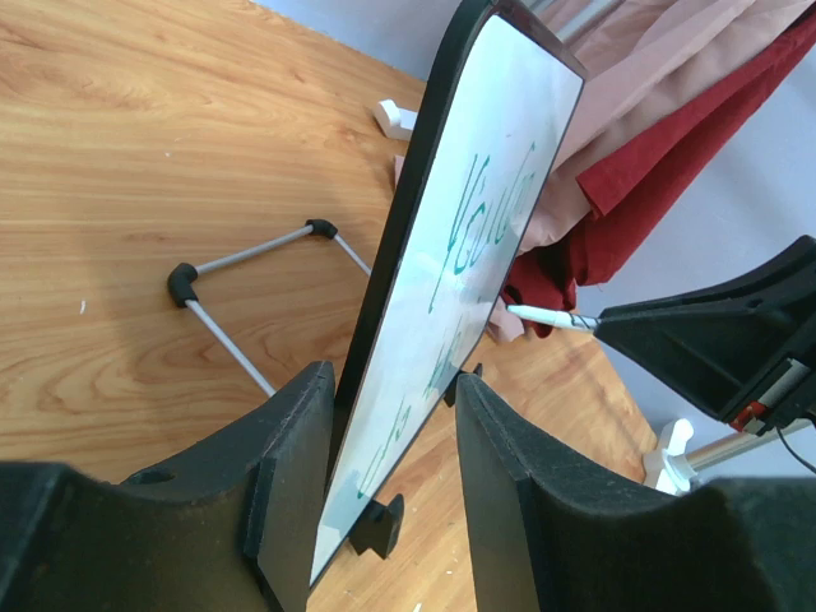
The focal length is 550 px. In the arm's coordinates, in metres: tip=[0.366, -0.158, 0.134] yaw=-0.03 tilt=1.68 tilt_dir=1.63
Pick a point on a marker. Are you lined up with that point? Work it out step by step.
Marker: pixel (553, 318)
Spot straight below the gripper: (379, 389)
Gap right in the picture: about 0.143 m
Gap up in the picture: about 0.146 m
Picture right, in the arm's axes = (cos(yaw), sin(yaw)) = (cos(-0.03), sin(-0.03)) = (1.000, -0.030)
Picture up, in the arm's axes = (-sin(yaw), cos(yaw)) = (0.030, 1.000)
Move = gap right * picture right + gap up * picture up = 0.143 * (1.000, -0.030) + 0.146 * (0.030, 1.000) = (0.147, 0.142) m
Target = tip + move = (0.366, -0.158) + (0.147, 0.142) = (0.513, -0.016) m
Distance to move = sqrt(0.147^2 + 0.142^2) = 0.204 m
Lined up (within 0.02 m)? 0.204 >= 0.02, so no
